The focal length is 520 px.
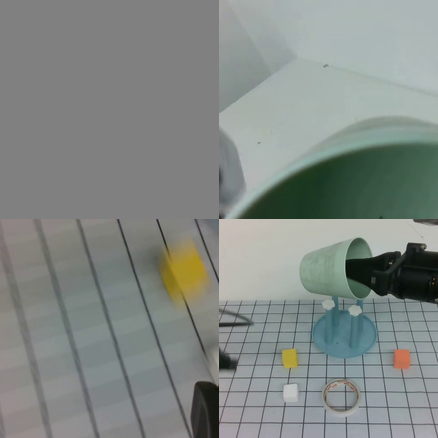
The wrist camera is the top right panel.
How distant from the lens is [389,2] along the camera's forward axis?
0.76 meters

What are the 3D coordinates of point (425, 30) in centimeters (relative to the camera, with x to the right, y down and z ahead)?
(13.8, -11.3, 73.5)

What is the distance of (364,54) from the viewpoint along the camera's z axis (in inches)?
36.68

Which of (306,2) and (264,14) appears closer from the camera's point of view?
(306,2)

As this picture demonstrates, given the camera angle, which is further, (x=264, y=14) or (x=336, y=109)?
(x=264, y=14)

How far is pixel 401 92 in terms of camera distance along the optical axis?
904 millimetres

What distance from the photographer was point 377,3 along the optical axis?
781 mm

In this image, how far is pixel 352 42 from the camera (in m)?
0.93

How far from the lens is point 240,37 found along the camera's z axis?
128.5cm

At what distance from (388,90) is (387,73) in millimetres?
34

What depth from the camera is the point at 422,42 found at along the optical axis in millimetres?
762

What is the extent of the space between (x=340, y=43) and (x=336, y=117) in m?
0.14

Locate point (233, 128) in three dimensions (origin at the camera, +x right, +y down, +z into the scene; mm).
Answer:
(-205, 42, 1116)

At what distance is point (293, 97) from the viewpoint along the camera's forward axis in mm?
1097

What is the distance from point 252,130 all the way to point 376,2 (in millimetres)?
417

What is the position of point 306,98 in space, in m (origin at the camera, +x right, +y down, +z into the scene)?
(-0.045, -0.022, 1.062)

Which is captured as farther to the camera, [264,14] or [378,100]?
[264,14]

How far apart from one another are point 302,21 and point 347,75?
0.466 ft

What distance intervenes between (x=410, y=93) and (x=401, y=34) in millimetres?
132

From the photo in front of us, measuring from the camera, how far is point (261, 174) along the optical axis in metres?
0.91

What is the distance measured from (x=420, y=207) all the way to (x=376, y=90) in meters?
0.77
